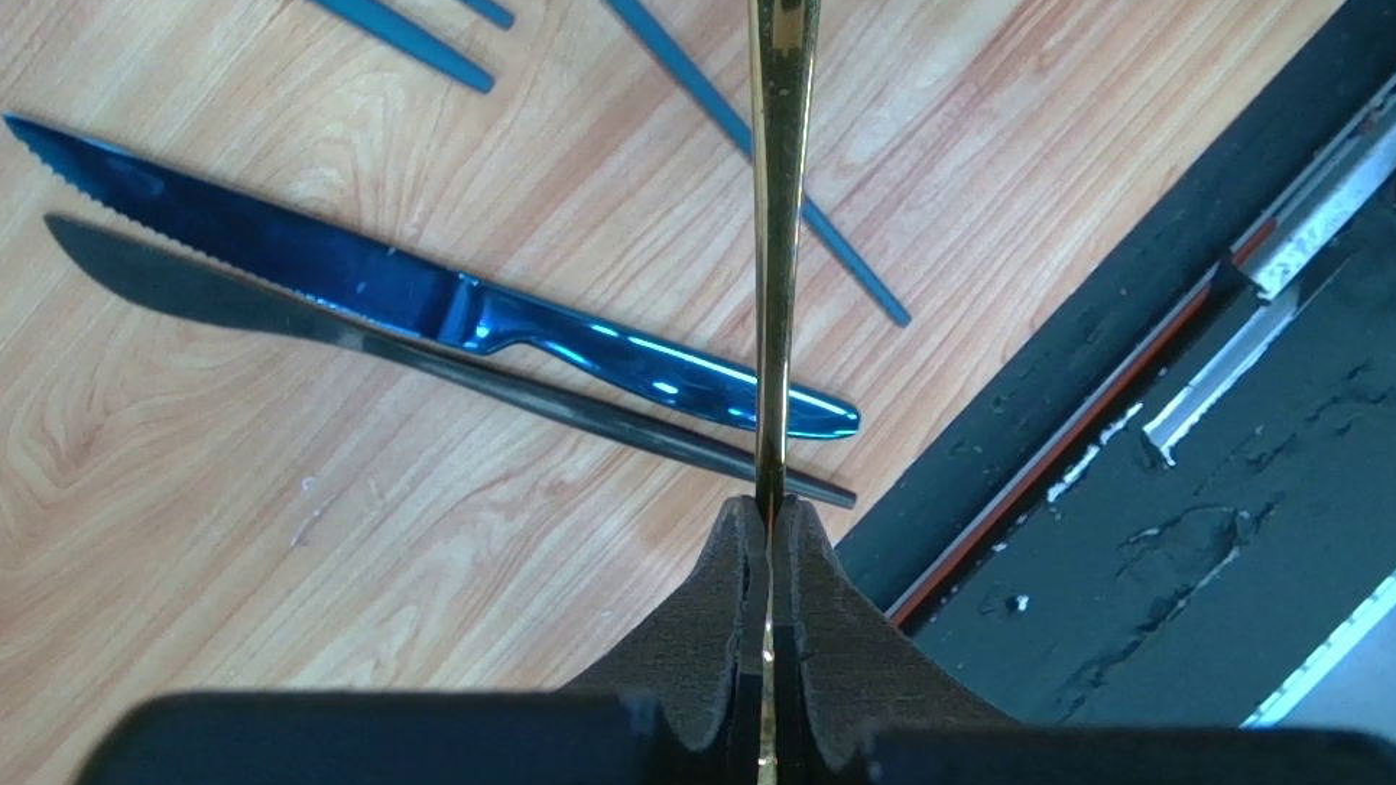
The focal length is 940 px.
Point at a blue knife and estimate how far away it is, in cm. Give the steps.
Pixel: (419, 298)
Edge pixels: (364, 318), (389, 246)
Size in the image = sqrt((389 - 364)^2 + (318 - 246)^2) = 76 px
True size ≈ 1.9 cm
Distance = focal length * true size / size in the image = 940 * 1.9 / 76 = 23.5 cm
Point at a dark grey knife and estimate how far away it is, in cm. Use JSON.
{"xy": [149, 276], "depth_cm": 22.7}
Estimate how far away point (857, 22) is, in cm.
24.3
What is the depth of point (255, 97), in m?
0.222
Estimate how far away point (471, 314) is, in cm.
23.9
